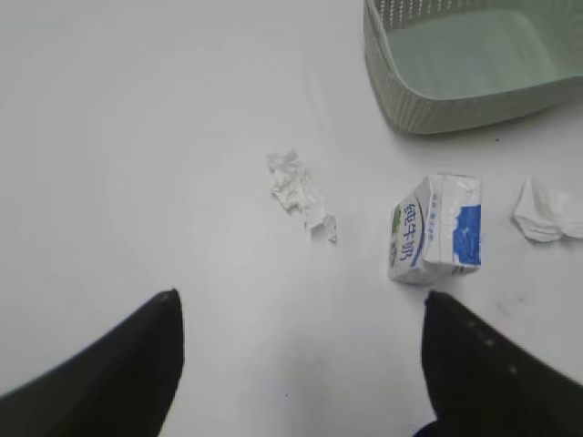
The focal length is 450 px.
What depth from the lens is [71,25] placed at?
477mm

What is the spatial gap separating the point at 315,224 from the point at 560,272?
0.22 metres

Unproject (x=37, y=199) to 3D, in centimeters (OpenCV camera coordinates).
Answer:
(-23.9, -0.6, 42.0)

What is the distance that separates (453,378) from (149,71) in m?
0.44

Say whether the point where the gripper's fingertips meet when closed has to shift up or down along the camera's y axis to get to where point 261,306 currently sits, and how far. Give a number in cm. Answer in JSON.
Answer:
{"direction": "down", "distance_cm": 5.5}

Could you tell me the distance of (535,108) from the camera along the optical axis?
1.310ft

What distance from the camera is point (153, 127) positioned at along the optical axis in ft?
1.45

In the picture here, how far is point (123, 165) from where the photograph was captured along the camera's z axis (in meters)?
0.43

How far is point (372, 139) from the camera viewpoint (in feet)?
1.43

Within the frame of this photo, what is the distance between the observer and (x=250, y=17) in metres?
0.48

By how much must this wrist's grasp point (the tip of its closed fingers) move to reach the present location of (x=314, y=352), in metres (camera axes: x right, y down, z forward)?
(0.015, 0.091, 0.257)

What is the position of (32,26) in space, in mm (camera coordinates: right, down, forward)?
(-277, -189, 477)

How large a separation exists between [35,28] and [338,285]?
0.41 meters

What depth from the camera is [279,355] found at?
377mm

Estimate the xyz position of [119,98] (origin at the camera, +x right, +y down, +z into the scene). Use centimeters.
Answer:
(-17.5, -10.7, 45.1)

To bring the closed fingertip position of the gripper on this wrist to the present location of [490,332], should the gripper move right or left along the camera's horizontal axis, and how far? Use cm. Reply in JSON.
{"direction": "right", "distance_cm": 3.9}

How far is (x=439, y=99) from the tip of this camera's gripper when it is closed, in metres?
0.27

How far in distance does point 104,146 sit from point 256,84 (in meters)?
0.16

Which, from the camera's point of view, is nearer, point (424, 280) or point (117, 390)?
point (117, 390)

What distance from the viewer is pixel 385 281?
0.40m

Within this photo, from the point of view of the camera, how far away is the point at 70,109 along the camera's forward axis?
448mm

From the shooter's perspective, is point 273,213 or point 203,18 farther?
point 203,18

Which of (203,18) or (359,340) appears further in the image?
(203,18)

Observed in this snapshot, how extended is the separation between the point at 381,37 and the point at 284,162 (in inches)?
5.01

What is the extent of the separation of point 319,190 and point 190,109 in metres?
0.15

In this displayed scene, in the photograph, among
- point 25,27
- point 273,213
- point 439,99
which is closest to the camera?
point 439,99

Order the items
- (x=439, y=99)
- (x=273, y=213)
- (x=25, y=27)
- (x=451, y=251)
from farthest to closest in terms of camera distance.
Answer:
(x=25, y=27), (x=273, y=213), (x=439, y=99), (x=451, y=251)
